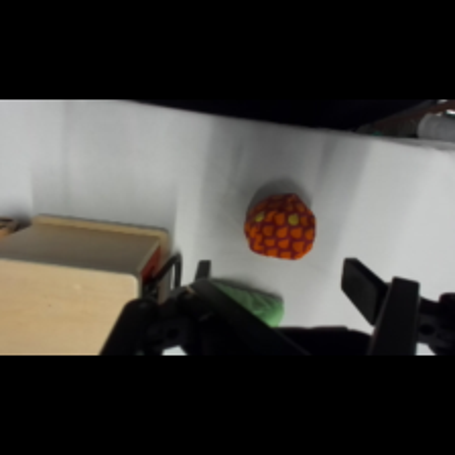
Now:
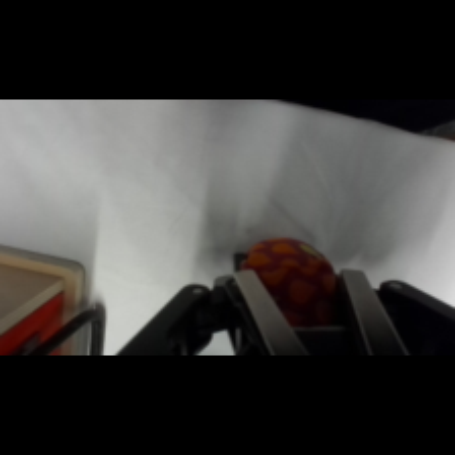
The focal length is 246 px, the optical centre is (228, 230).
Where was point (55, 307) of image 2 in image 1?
[158, 254]
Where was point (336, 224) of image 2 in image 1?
[313, 189]
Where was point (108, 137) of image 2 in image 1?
[181, 152]
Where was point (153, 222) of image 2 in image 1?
[209, 199]
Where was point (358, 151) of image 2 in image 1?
[322, 147]
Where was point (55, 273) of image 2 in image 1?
[153, 235]
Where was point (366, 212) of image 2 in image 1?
[330, 180]
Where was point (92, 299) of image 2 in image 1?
[173, 250]
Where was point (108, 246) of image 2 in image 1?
[183, 216]
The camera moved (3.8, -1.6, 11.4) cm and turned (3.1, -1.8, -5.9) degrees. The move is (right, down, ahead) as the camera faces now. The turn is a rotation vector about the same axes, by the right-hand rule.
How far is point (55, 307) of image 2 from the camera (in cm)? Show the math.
Same point in image 1: (158, 254)
Lens distortion: small
Corrected for the turn = (158, 254) rotated by (-3.1, 1.8, 5.9) degrees = (163, 260)
Shift in x = 163 - 55 = 108 px
Pixels from centre = 163 - 228 = -65 px
Depth = (focal length × move right - pixels from centre × move ahead) / shift = (246 × 3.8 - (-65) × 11.4) / 108 = (934.8 - (-741)) / 108 = 1675.8 / 108 = 15.5 cm
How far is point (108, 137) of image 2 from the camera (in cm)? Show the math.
Same point in image 1: (181, 152)
Lens distortion: small
Corrected for the turn = (181, 152) rotated by (-3.1, 1.8, 5.9) degrees = (197, 163)
Shift in x = 197 - 108 = 89 px
Pixels from centre = 197 - 228 = -31 px
Depth = (focal length × move right - pixels from centre × move ahead) / shift = (246 × 3.8 - (-31) × 11.4) / 89 = (934.8 - (-353.4)) / 89 = 1288.2 / 89 = 14.5 cm
